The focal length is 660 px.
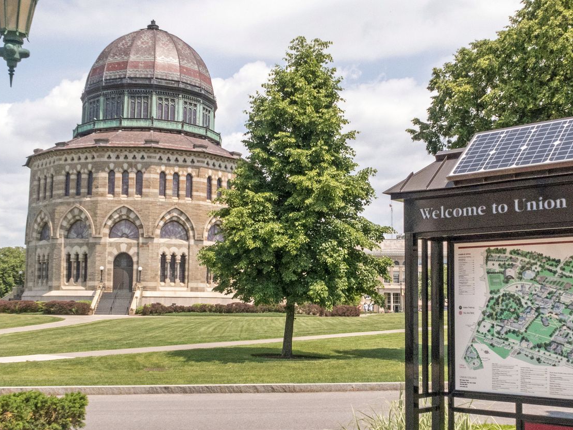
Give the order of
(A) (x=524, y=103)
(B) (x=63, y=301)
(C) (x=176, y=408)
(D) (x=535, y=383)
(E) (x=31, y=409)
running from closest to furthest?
(D) (x=535, y=383) < (E) (x=31, y=409) < (C) (x=176, y=408) < (A) (x=524, y=103) < (B) (x=63, y=301)

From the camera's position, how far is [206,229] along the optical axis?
64943 mm

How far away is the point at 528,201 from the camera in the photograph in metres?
4.86

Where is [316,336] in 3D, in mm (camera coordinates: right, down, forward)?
(1546, 6427, 34600)

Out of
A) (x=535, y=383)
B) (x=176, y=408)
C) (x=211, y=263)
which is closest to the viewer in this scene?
(x=535, y=383)

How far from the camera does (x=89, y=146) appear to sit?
62.8m

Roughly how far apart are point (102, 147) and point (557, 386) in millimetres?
61459

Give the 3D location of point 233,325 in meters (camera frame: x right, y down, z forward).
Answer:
(-3.34, 6.90, 40.81)

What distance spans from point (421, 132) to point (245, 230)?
8.21 meters

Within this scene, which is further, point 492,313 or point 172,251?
point 172,251

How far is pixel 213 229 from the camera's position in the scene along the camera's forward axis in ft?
216

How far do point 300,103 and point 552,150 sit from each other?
19.3 m

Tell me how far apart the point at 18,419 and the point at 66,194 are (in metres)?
58.2

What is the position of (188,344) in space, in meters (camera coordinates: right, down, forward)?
(-4.44, 5.83, 29.46)

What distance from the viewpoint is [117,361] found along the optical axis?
22.5 meters

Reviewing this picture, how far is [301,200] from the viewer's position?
908 inches

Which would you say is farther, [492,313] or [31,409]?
[31,409]

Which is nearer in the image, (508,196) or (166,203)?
(508,196)

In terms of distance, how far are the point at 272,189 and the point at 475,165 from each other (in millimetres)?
19199

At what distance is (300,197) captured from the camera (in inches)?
910

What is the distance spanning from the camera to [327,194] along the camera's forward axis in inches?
897

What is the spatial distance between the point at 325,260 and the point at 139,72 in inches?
1969

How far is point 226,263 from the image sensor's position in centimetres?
2360
